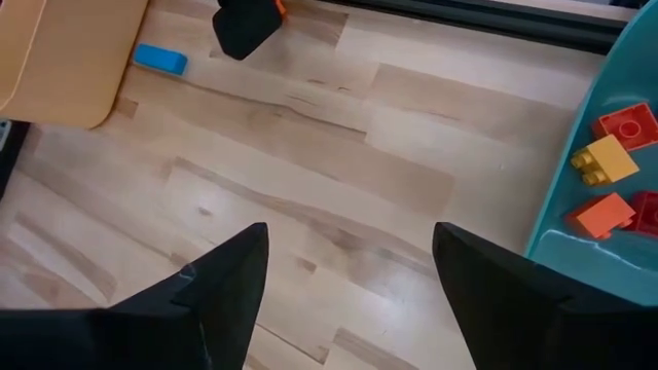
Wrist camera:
**Question:** Would nudging the small yellow block near (604, 162) a little to the right in the camera's view make the gap between the small yellow block near (604, 162) and the gripper smaller or larger?
**Answer:** larger

**Question:** After a pan to centre the small orange-red cube block near (607, 214) that stops halfway, on which side of centre does the small orange-red cube block near (607, 214) remain, left or right?
**Answer:** right

**Question:** Pulling the teal bin near (613, 263) toward the side edge of the photo it's closest to: left or right?
**Answer:** right

